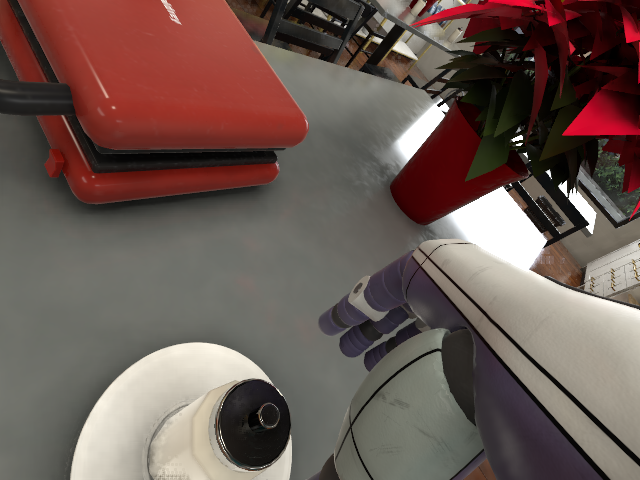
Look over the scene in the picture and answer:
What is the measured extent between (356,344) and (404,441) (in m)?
0.114

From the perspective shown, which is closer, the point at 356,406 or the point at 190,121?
the point at 356,406

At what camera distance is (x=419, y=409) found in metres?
0.074

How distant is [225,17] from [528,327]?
0.460 m

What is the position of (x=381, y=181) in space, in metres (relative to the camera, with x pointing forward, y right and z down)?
(0.688, 0.121, -0.115)

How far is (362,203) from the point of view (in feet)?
1.963

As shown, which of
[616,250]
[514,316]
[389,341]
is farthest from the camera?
[616,250]

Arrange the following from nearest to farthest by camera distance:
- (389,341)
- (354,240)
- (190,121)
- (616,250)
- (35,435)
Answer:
(389,341)
(35,435)
(190,121)
(354,240)
(616,250)

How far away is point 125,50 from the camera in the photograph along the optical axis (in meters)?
0.271

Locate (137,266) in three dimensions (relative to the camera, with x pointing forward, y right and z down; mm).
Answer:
(308, -161, 23)

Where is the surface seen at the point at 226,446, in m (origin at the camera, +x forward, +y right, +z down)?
(0.168, -0.045, 0.099)

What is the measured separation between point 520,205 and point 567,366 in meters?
5.013

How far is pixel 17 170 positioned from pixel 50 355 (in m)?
0.163

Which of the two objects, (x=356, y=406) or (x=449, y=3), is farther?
(x=449, y=3)

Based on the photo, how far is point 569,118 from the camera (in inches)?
18.65

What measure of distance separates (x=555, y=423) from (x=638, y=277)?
13.254 ft

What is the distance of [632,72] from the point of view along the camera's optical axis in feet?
1.323

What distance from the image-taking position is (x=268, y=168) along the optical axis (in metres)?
0.423

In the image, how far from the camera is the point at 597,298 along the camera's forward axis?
0.225 ft

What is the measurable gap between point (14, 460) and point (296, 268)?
0.281 meters

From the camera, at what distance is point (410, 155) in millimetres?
863

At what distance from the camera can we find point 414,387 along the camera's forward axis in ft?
0.249

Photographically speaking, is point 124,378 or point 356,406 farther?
point 124,378
